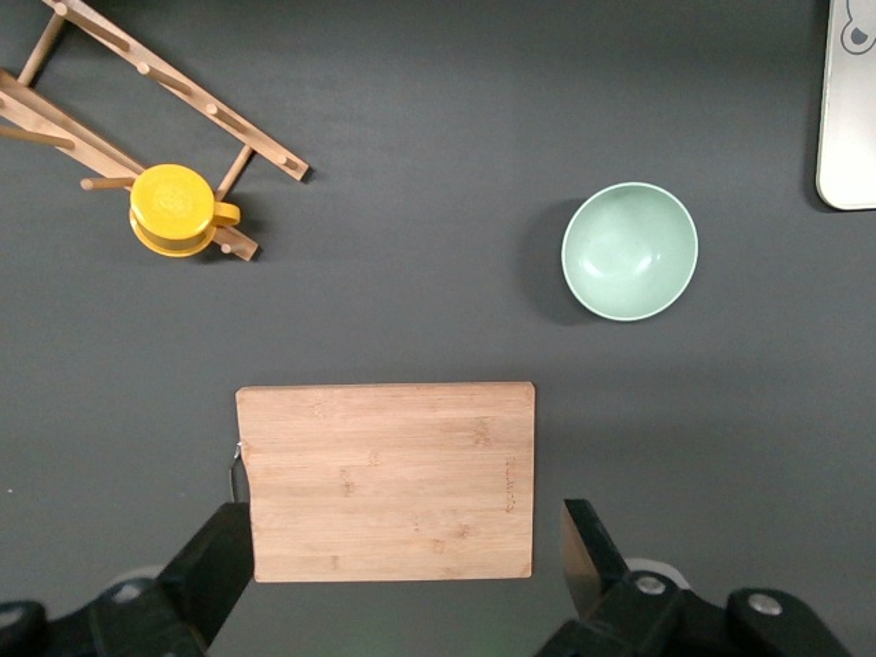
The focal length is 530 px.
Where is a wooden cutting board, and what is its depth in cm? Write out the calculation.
Position in the image: (381, 482)
Edge pixels: (249, 485), (533, 479)
Apparent size = √((533 - 249)² + (485 - 479)²) = 284 px
Real size ≈ 32.5 cm
Distance = focal length · real size / apparent size = 530 · 32.5 / 284 = 60.7 cm
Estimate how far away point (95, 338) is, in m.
0.586
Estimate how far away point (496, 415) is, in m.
0.591
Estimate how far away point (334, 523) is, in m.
0.617
